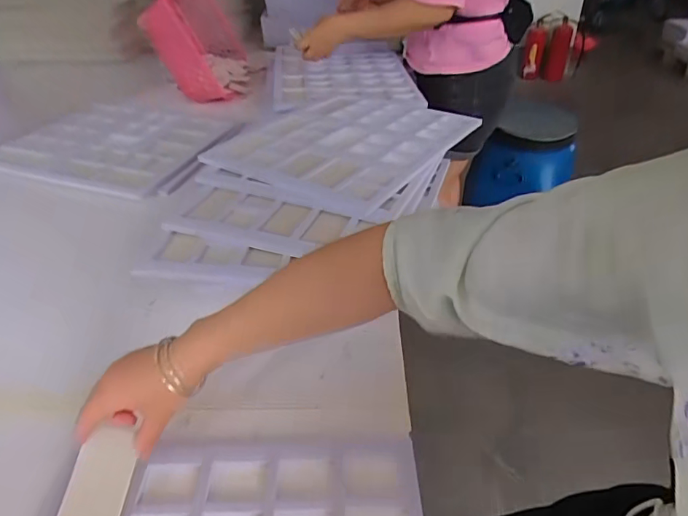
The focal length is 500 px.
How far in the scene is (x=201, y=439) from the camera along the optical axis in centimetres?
52.4

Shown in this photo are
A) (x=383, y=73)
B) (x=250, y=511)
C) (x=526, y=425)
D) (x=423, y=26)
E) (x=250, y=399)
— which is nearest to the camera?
(x=250, y=511)

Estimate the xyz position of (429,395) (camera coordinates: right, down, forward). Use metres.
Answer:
(0.245, 0.393, 1.441)

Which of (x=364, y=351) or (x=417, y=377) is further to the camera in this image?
(x=417, y=377)

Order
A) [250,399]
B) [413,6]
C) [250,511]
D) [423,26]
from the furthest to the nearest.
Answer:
[423,26] → [413,6] → [250,399] → [250,511]

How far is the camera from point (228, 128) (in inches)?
43.13

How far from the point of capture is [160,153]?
1.024 meters

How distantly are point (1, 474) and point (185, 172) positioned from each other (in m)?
0.516

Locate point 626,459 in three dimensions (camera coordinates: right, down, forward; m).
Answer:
(0.730, 0.521, 1.303)

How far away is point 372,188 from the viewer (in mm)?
749

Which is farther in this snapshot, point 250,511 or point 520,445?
point 520,445

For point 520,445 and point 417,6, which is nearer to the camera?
point 417,6

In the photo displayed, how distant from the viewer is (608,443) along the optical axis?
1334mm

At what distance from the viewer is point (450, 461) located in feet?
4.477

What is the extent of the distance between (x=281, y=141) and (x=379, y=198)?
0.838 ft

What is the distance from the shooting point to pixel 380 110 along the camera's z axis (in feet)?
3.360

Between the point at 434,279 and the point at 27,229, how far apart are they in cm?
84.4

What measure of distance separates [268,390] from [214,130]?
710 millimetres

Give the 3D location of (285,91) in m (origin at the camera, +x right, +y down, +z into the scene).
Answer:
(-0.138, -0.393, 1.190)

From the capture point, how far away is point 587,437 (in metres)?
1.343

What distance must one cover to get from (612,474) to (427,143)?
1023 mm

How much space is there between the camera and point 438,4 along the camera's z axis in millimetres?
1038

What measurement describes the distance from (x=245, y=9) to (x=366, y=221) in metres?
1.574
